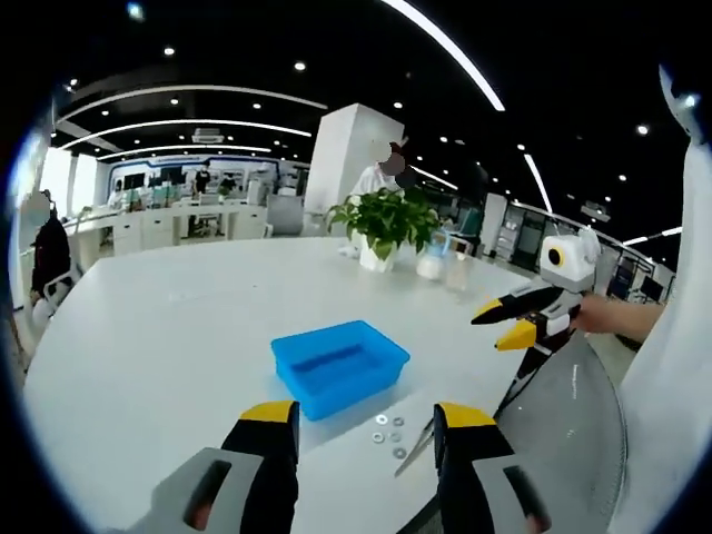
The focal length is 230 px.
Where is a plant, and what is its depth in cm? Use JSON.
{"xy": [392, 219], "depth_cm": 73.7}
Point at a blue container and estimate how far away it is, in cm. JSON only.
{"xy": [332, 367], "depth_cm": 34.8}
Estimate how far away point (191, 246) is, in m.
0.79
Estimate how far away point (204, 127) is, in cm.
297.5
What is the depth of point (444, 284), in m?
0.88
